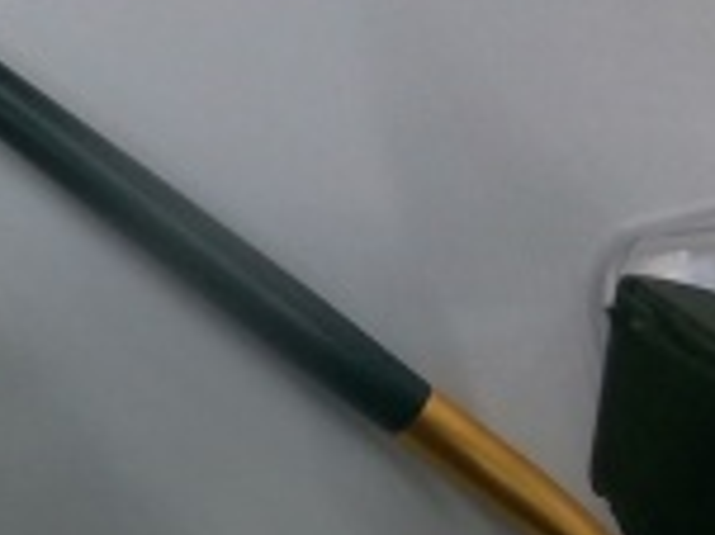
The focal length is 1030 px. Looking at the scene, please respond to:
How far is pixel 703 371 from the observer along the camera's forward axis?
88 millimetres

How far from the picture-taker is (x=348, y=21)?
12.6cm

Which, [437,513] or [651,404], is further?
[437,513]

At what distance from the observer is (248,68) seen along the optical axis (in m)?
0.121

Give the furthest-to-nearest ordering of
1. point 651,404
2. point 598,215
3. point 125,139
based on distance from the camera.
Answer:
1. point 598,215
2. point 125,139
3. point 651,404

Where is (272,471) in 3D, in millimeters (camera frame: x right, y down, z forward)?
(-10, 24, 120)

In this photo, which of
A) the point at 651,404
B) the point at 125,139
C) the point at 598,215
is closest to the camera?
the point at 651,404

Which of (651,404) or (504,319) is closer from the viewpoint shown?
(651,404)

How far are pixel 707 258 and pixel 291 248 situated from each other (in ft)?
0.179

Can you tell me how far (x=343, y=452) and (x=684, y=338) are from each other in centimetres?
4.6

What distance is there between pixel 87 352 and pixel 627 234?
0.229ft

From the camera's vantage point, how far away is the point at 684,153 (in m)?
0.142

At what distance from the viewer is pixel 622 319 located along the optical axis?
98 millimetres

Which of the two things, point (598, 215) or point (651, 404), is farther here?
point (598, 215)

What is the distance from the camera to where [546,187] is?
5.31 inches

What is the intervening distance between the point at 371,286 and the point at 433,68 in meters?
0.028

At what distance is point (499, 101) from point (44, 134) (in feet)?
0.186

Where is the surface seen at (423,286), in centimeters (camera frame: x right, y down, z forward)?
(0.7, 0.2, 12.8)

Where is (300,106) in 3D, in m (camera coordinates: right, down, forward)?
(-0.007, -0.019, 0.123)

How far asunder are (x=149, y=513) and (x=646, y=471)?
0.172 feet

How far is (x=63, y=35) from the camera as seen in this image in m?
0.113

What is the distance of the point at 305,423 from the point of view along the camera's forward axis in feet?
0.401

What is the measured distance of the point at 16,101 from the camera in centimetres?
10.7
